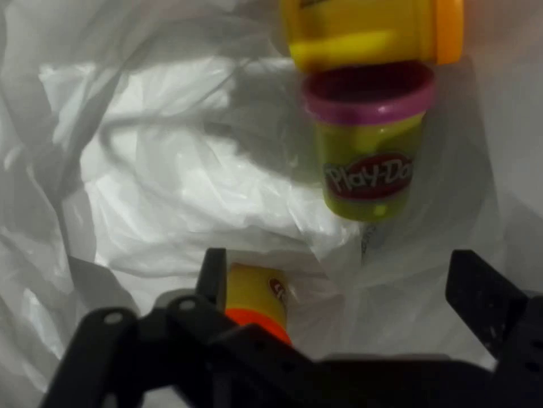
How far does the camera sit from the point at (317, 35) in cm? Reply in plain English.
Estimated at 14.5 cm.
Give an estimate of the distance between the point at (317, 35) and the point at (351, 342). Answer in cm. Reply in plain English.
The distance is about 17.7 cm.
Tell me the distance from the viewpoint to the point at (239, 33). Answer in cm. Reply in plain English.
Maybe 17.5 cm.
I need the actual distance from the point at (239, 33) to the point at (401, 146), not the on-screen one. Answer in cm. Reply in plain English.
Around 8.2 cm.
